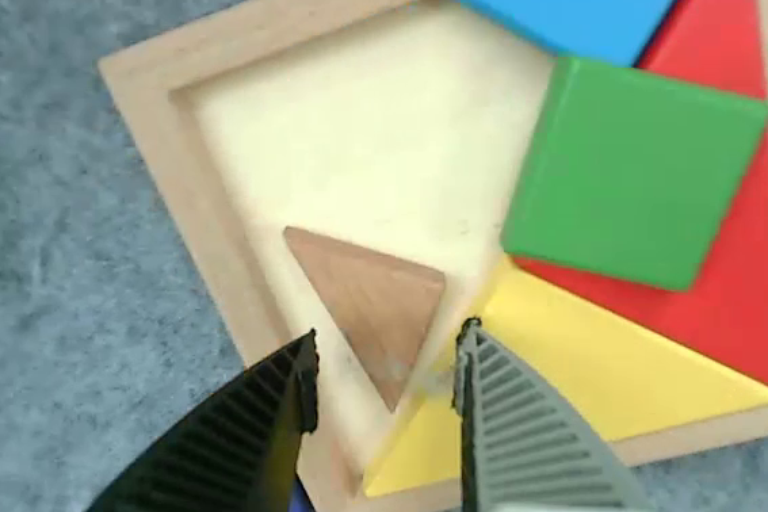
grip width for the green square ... 3.6 centimeters
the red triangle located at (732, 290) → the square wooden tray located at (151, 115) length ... 11.9 centimeters
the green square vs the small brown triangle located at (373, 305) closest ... the green square
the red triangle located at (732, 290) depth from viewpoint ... 12.3 centimeters
